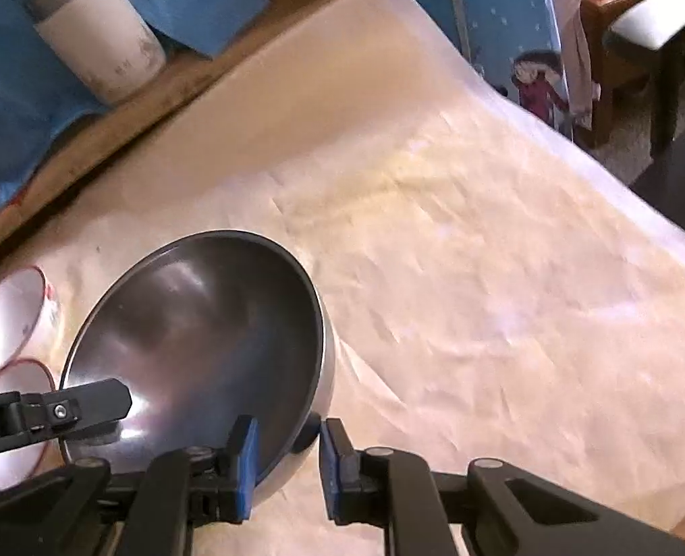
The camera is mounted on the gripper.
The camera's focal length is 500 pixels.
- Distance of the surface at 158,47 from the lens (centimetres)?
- It's about 32.9 cm away.
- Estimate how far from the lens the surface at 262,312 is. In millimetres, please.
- It's roughly 185 mm from the lens.
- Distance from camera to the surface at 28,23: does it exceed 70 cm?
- nope
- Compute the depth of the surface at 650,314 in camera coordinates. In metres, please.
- 0.187 m, roughly.
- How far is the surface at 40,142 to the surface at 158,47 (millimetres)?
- About 123 mm.
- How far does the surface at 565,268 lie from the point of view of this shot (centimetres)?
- Estimated at 21.8 cm.
